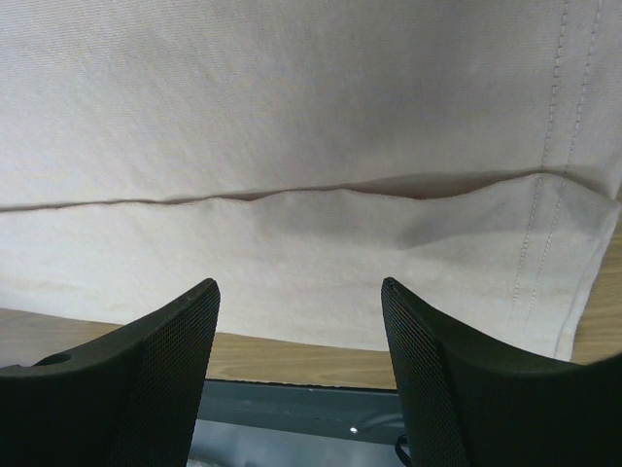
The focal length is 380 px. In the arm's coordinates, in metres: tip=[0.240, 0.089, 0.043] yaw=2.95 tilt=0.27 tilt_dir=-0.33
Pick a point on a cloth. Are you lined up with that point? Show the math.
Cloth: pixel (298, 262)
Spot straight below the gripper: (317, 230)
Error right in the picture: about -0.010 m
Error up in the picture: about -0.026 m
Picture right, in the arm's axes = (cos(yaw), sin(yaw)) = (cos(2.95), sin(2.95)) = (-0.982, 0.190)
Picture up, in the arm's axes = (-sin(yaw), cos(yaw)) = (-0.190, -0.982)
Move = error right * picture right + error up * picture up = -0.010 * (-0.982, 0.190) + (-0.026) * (-0.190, -0.982) = (0.015, 0.024) m
Goal = tip + move = (0.240, 0.089) + (0.015, 0.024) = (0.255, 0.113) m
Distance to move = sqrt(0.015^2 + 0.024^2) = 0.028 m
Lined up (within 0.02 m)? 0.028 >= 0.02, so no
